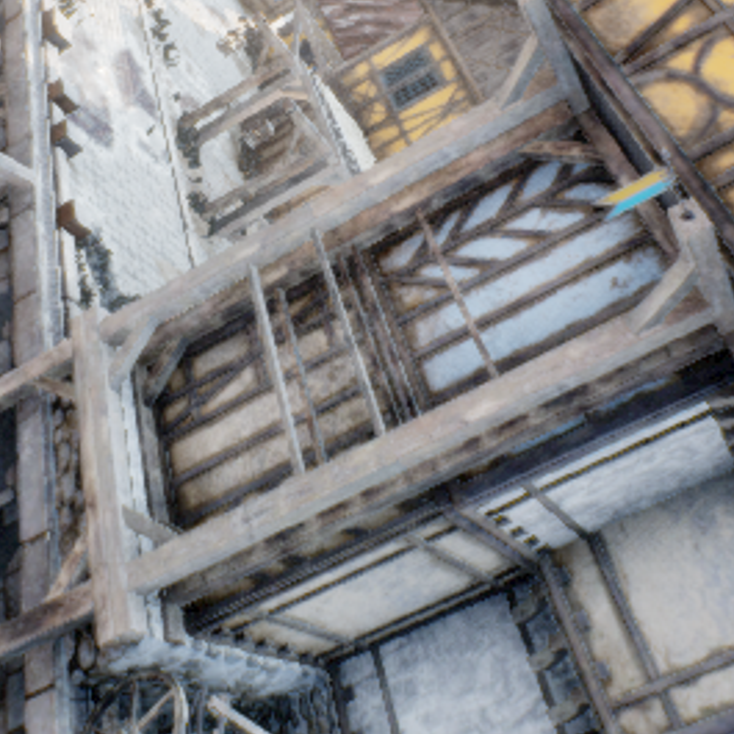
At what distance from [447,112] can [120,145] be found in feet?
27.3

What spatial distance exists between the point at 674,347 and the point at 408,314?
2727 millimetres

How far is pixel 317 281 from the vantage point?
1012 centimetres

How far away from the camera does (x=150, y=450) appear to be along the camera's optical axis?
1000 cm

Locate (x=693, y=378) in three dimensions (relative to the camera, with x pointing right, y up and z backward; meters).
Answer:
(2.79, 0.00, -8.05)

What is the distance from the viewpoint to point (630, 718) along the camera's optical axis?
9699 millimetres

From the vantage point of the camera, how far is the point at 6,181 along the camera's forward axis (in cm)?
1154

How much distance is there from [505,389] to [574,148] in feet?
9.35

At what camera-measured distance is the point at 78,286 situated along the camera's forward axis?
11.7 meters

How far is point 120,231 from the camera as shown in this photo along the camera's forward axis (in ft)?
45.7

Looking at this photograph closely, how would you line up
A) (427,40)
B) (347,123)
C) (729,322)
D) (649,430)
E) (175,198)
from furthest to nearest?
1. (427,40)
2. (347,123)
3. (175,198)
4. (649,430)
5. (729,322)

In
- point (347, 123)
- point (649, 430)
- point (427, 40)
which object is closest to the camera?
point (649, 430)

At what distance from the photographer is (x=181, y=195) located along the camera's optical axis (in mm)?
16872

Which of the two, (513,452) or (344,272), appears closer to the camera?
(513,452)

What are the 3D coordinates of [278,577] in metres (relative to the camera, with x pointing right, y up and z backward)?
(-0.88, -1.89, -9.12)

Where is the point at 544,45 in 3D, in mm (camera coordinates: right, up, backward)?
(1671, 3025, -7983)

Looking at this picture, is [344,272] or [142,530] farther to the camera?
[344,272]

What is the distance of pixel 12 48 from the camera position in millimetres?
13557

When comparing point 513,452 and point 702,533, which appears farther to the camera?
point 702,533

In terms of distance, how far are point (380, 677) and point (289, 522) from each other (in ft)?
12.9

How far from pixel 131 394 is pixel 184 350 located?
76 cm

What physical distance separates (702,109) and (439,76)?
14.9m

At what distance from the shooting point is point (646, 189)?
5.80 meters
